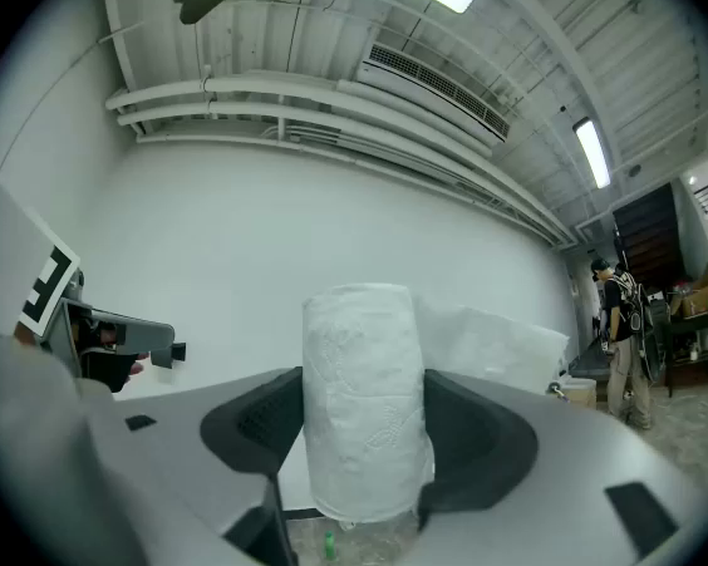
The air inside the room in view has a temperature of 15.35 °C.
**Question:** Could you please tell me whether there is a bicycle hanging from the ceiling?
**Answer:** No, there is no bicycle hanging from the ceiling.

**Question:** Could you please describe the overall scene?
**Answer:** A gripper with dark pads is holding a white paper roll in front of a plain, pale wall. Pipes and a long vented unit run along the upper part of the room beneath a ribbed ceiling with bright lights. On the right, a person in a cap, dark top and tan trousers stands near a cluttered area.

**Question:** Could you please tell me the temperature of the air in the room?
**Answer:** The air in the room is at 15.35 °C.

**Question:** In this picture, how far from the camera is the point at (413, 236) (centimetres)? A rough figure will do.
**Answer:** Approx. 139 cm.

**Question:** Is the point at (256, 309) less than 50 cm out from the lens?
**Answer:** No.

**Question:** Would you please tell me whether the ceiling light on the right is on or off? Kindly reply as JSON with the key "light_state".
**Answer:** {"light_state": "on"}

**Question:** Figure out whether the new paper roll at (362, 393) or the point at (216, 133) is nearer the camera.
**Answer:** The new paper roll at (362, 393).

